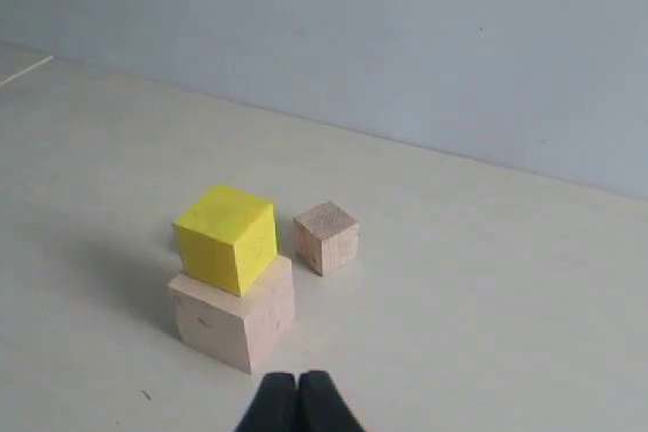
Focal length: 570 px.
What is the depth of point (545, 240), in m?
0.622
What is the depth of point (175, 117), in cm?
86.8
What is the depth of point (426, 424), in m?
0.466
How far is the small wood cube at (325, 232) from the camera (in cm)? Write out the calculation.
Actual span ≈ 6.9 cm
Edges: (313, 207), (341, 265)
Apparent span = sqrt((341 - 313)^2 + (265 - 207)^2) = 64 px
Distance = focal length * actual span / apparent span = 570 * 6.9 / 64 = 61.5 cm
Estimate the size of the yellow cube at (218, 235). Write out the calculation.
Actual span ≈ 8.9 cm
Edges: (179, 220), (274, 256)
Apparent span = sqrt((274 - 179)^2 + (256 - 220)^2) = 102 px
